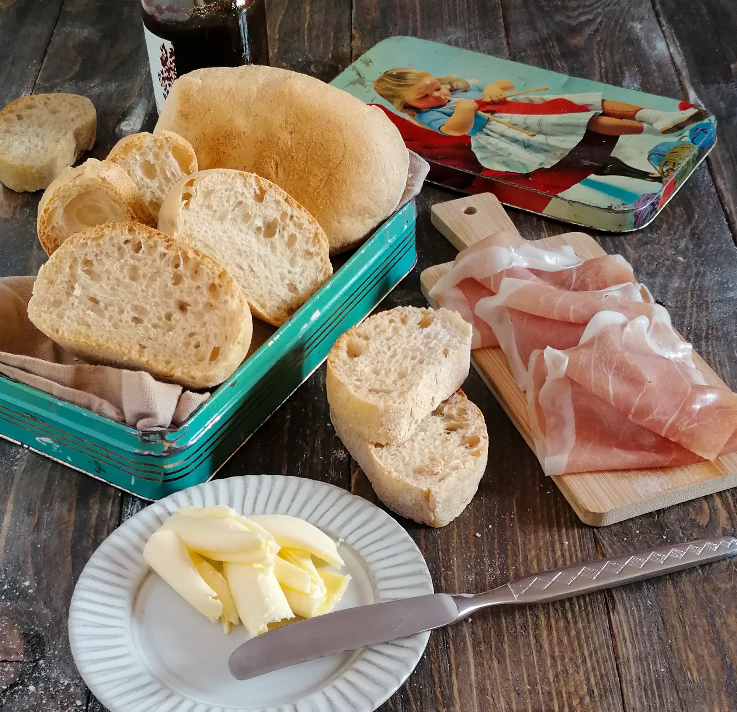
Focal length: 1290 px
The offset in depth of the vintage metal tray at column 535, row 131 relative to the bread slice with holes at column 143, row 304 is 26.9 centimetres.
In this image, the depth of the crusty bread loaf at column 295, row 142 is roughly 69.4 centimetres.
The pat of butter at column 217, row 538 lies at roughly 55.5 centimetres from the camera.
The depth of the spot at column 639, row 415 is 64.4 centimetres.
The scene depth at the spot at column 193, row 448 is 60.3 centimetres.
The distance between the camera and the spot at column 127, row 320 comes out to 61.4 centimetres.
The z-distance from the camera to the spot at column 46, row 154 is 82.5 centimetres.
